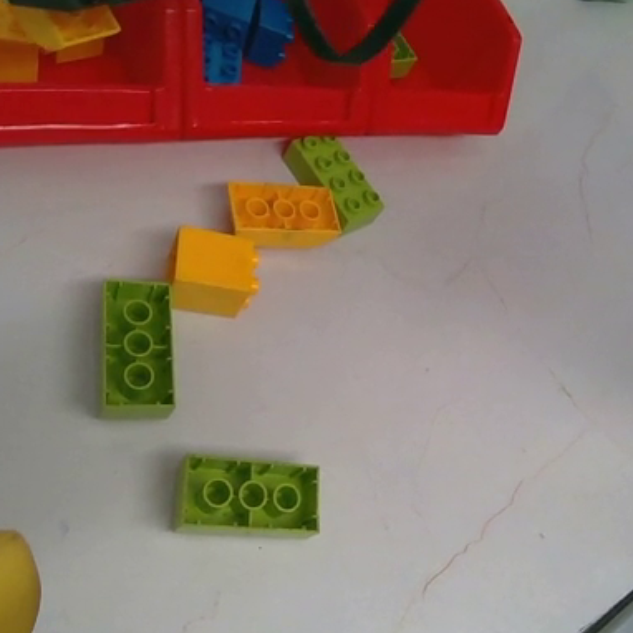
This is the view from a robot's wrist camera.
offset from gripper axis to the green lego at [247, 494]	Left by 50mm, down by 131mm.
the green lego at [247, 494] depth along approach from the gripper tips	168mm.
